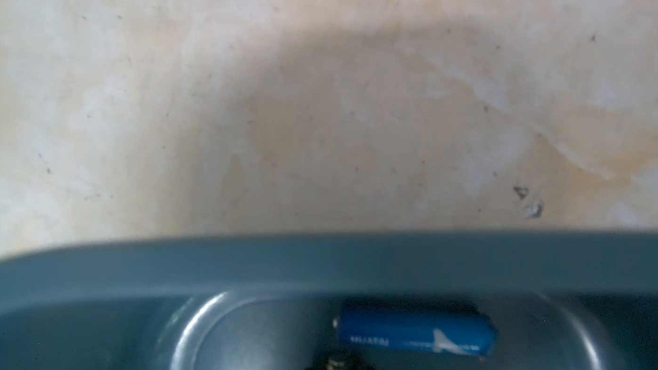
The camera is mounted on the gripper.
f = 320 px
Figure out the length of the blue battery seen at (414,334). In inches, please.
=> 1.6 inches.
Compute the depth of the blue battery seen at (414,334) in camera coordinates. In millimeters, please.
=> 84 millimeters.
